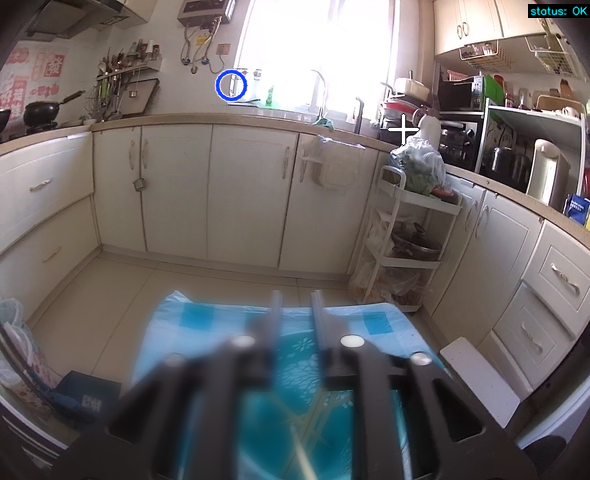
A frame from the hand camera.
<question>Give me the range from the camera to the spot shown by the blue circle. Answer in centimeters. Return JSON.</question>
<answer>{"value_cm": 118.6}</answer>
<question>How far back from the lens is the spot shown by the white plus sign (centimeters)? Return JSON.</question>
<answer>{"value_cm": 115.5}</answer>
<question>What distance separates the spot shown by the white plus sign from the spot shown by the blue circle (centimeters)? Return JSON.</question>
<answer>{"value_cm": 112.7}</answer>
